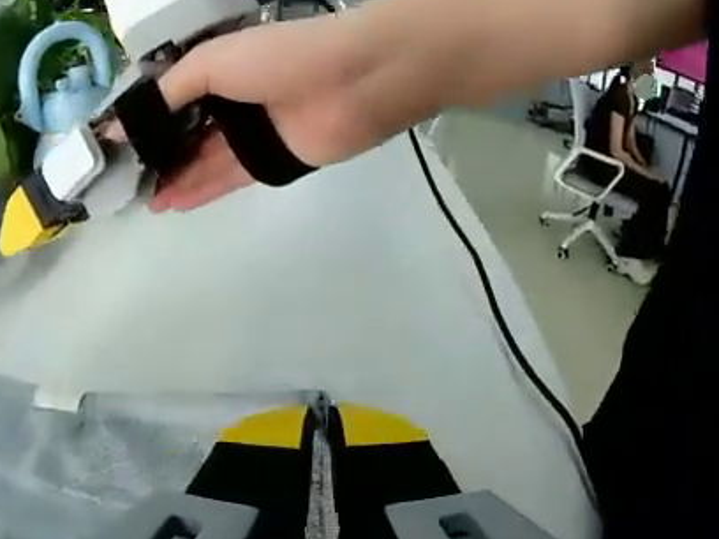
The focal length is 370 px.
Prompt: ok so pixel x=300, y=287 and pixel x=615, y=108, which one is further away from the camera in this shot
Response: Pixel x=615, y=108 is further.

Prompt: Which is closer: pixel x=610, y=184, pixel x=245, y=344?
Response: Closer: pixel x=245, y=344

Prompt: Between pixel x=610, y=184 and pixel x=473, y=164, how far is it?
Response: Looks like 1.48m.

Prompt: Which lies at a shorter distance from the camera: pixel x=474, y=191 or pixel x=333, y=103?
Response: Pixel x=333, y=103.

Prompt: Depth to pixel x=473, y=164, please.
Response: I'd say 2.88m.

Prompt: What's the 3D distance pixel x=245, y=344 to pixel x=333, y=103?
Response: Close to 0.15m.

